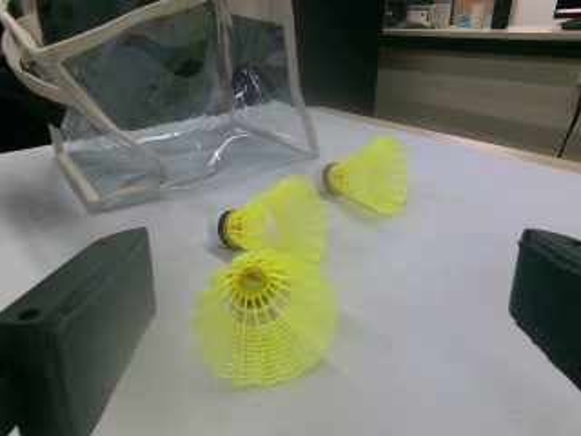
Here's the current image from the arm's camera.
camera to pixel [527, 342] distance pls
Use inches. Roughly 7.7 in from the viewpoint.
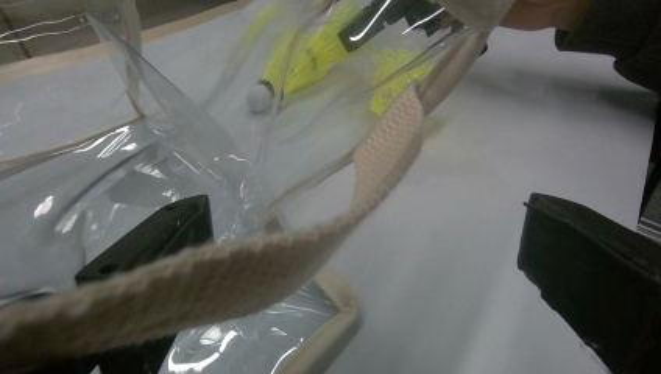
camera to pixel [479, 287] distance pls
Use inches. Roughly 7.1 in from the viewpoint.
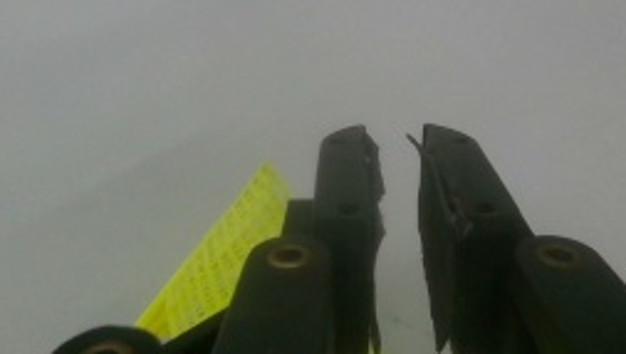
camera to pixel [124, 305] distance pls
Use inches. Roughly 6.0 in from the viewpoint.
